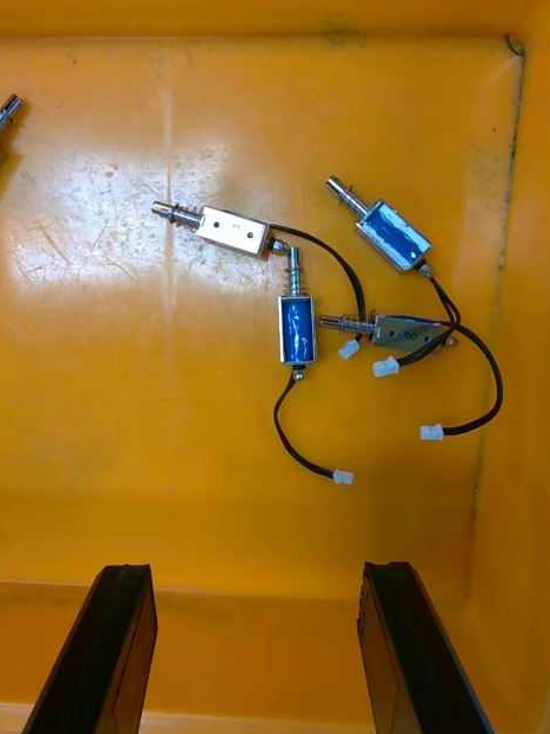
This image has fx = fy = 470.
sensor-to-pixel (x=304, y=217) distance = 209 mm
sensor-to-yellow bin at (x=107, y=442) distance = 231 mm
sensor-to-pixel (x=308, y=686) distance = 197 mm
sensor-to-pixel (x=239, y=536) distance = 239 mm
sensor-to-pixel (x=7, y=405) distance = 229 mm
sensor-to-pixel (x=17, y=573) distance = 246 mm
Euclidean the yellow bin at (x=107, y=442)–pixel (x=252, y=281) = 108 mm
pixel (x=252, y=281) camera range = 215 mm
